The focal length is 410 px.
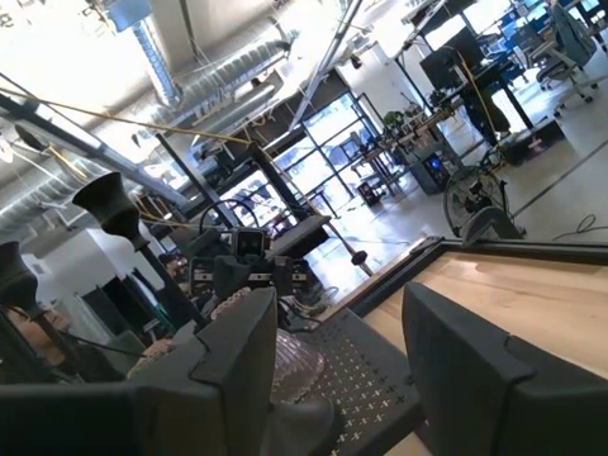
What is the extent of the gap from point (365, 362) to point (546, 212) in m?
2.939

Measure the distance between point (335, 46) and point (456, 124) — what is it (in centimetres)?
187.0

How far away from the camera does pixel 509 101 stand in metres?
4.776

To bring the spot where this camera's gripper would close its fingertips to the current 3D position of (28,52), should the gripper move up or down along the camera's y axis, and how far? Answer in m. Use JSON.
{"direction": "up", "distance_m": 1.387}

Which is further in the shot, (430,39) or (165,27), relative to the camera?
(430,39)

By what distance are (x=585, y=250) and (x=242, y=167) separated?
60.92 inches

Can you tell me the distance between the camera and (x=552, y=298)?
1.515ft

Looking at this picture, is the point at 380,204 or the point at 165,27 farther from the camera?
the point at 380,204

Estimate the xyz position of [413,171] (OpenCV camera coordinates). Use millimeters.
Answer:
(1449, -742, 5415)

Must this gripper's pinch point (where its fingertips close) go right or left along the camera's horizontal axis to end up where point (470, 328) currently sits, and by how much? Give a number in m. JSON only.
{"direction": "right", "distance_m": 0.021}

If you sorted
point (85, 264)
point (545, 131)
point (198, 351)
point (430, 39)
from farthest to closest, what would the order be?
point (85, 264) > point (430, 39) > point (545, 131) > point (198, 351)

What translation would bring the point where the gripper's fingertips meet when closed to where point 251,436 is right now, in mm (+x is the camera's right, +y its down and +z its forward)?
(-20, 19, -33)

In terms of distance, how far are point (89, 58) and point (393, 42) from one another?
3656 millimetres

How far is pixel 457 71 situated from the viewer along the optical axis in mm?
4452

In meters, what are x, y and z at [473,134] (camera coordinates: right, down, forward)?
(2.120, -1.164, 5.121)

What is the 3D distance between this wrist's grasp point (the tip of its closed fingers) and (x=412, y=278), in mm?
714

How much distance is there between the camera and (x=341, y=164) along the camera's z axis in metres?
5.661

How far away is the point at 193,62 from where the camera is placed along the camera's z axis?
15.482 ft

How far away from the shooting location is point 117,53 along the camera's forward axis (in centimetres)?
381.8

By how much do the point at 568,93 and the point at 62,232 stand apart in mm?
6679

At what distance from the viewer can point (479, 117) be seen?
14.824 feet

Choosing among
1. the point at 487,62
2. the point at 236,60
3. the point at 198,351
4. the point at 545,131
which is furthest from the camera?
the point at 236,60

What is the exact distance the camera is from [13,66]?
10.450 ft

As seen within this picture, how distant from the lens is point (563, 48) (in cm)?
464.1

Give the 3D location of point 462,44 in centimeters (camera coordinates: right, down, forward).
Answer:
(171.6, -197.2, 440.4)

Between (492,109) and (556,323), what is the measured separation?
4609mm

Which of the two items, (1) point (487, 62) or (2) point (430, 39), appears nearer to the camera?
(1) point (487, 62)
